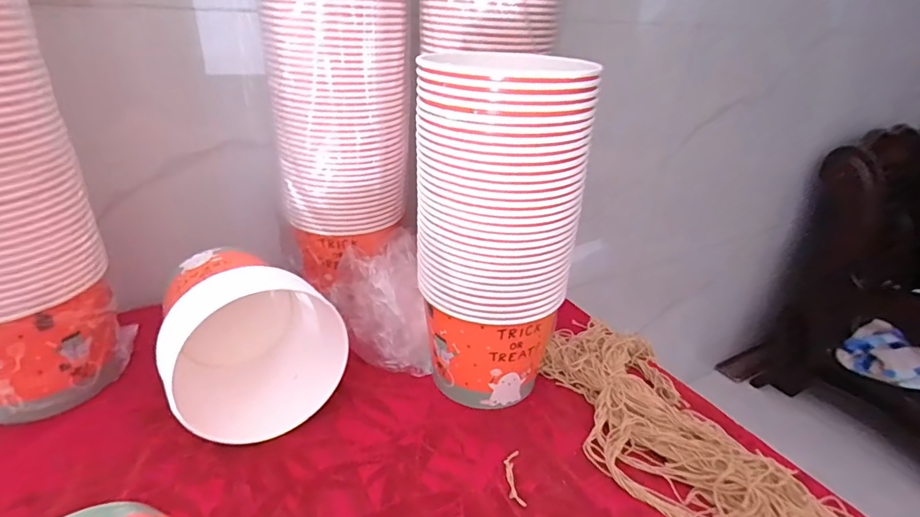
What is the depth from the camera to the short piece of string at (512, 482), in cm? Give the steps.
Opposite edges: (514, 450), (523, 507)
Physical span across the view ≈ 5.6 cm
Apparent span = √((523 - 514)² + (507 - 450)²) = 58 px
Focal length ≈ 480 px
Depth = focal length · physical span / apparent span = 480 · 5.6 / 58 = 46.3 cm
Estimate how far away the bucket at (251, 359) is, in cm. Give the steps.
Opposite edges: (236, 249), (236, 445)
Physical span across the view ≈ 21.6 cm
Apparent span = 445 - 249 = 196 px
Depth = focal length · physical span / apparent span = 480 · 21.6 / 196 = 52.9 cm
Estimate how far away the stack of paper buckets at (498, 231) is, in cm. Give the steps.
Opposite edges: (509, 52), (509, 406)
Physical span across the view ≈ 36.6 cm
Apparent span = 406 - 52 = 354 px
Depth = focal length · physical span / apparent span = 480 · 36.6 / 354 = 49.6 cm
